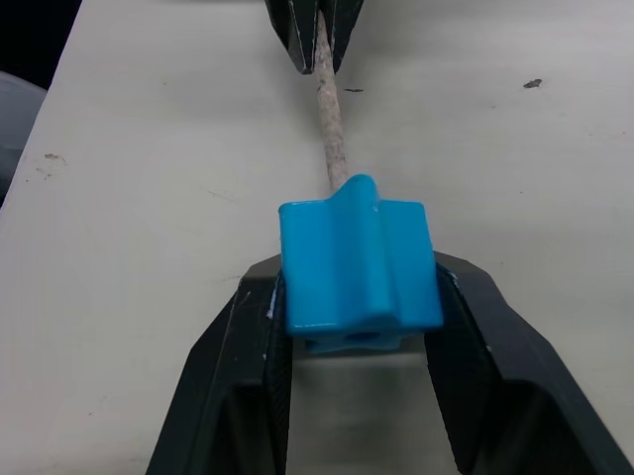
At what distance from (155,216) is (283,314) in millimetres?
56

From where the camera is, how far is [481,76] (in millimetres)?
136

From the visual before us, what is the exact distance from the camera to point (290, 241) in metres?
0.08

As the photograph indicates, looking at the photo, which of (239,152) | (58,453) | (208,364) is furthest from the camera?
(239,152)

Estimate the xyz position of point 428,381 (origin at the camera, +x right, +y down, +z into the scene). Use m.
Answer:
(0.026, 0.034, 0.090)

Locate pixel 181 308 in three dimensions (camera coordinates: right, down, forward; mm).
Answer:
(-34, 18, 98)

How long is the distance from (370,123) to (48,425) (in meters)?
0.12

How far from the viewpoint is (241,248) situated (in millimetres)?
105

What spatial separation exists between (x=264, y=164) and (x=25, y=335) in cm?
7.5

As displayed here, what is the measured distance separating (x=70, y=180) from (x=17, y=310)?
0.04 meters

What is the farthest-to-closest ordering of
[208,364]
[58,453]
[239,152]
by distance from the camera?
1. [239,152]
2. [58,453]
3. [208,364]

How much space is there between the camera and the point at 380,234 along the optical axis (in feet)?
0.24

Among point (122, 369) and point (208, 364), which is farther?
point (122, 369)

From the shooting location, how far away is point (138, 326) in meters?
0.10

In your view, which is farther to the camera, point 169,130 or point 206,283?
point 169,130

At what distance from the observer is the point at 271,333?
2.54 inches

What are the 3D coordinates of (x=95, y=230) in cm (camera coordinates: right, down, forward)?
(-6.1, -0.1, 10.6)

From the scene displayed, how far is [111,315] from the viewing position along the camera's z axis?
0.10 metres

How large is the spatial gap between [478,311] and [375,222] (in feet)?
0.08

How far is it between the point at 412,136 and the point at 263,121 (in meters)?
0.05

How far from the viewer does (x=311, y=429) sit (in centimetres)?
8.5

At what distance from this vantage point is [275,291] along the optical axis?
0.07m
